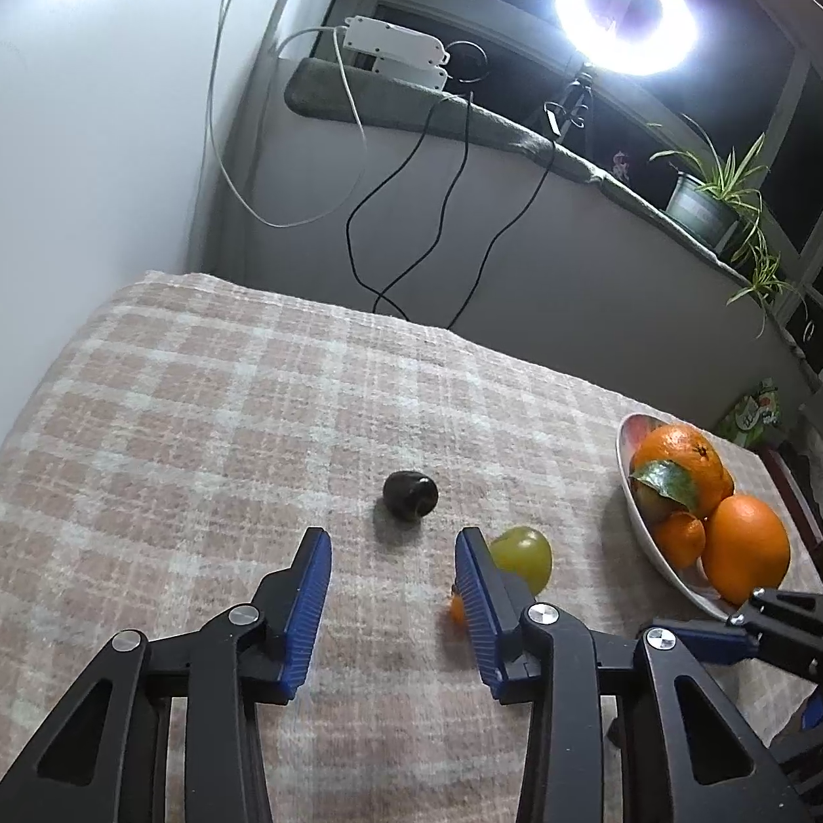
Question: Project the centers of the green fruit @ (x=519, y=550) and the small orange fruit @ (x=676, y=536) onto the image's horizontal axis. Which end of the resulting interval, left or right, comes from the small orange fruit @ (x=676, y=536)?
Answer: Right.

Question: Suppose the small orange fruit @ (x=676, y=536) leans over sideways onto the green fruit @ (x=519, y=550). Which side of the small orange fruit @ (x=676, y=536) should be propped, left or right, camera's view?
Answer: Left.

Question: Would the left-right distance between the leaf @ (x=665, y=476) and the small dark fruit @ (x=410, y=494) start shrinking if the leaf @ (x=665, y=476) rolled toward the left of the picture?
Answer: Yes.

